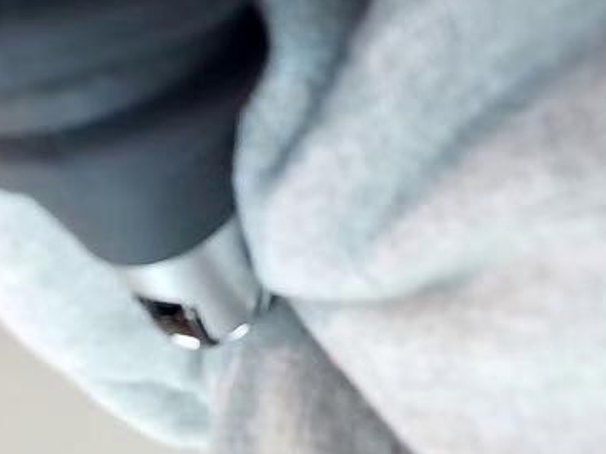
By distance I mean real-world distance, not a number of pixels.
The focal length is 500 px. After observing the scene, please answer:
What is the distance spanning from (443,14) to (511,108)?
0.050ft

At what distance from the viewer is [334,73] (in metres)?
0.067

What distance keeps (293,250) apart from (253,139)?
1.7cm

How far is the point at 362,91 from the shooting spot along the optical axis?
66 millimetres

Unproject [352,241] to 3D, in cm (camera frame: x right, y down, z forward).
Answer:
(0.7, 0.2, 7.0)

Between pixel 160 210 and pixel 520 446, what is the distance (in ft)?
0.182

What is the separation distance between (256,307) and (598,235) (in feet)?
0.169

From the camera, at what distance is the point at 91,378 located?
10.8 centimetres

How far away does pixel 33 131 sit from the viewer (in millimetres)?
59

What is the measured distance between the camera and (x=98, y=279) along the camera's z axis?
8.7 centimetres

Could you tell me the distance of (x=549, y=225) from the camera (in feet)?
0.198

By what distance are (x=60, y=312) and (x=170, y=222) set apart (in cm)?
3.8

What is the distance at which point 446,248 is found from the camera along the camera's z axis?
0.213 ft

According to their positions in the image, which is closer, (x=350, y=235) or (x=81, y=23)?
(x=81, y=23)

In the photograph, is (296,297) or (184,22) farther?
(296,297)

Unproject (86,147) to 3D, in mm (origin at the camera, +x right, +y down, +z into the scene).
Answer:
(-26, -10, 58)

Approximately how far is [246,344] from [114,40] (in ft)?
0.179

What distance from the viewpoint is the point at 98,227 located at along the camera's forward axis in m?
0.069

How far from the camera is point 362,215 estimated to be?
0.068m

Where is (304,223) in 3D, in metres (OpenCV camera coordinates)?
(0.000, -0.001, 0.071)
